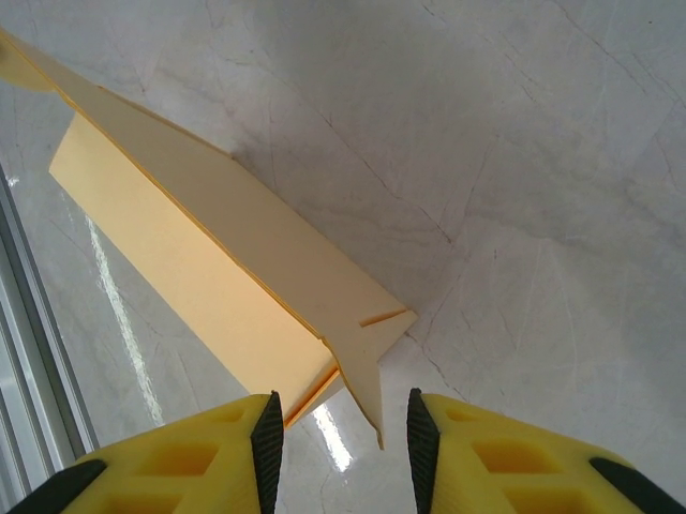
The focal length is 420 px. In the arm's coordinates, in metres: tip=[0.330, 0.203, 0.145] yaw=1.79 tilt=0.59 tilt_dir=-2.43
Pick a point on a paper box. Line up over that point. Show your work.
Paper box: pixel (292, 348)
Going straight down, the gripper lands at: (420, 337)
Offset right in the picture ≈ -0.028 m
Offset up in the picture ≈ 0.009 m (as if seen from straight overhead; perspective puts the point's pixel below the landing spot)
Picture right, in the arm's axes = (cos(yaw), sin(yaw)) = (cos(1.79), sin(1.79)) = (-0.217, 0.976)
Picture up, in the arm's axes = (-sin(yaw), cos(yaw)) = (-0.976, -0.217)
Move = offset right * picture right + offset up * picture up = -0.028 * (-0.217, 0.976) + 0.009 * (-0.976, -0.217) = (-0.003, -0.029) m
Target = tip + move = (0.330, 0.203) + (-0.003, -0.029) = (0.327, 0.174) m
Length of the move = sqrt((-0.003)^2 + (-0.029)^2) = 0.029 m
Lined up before the move (within 0.02 m)? 0.029 >= 0.02, so no
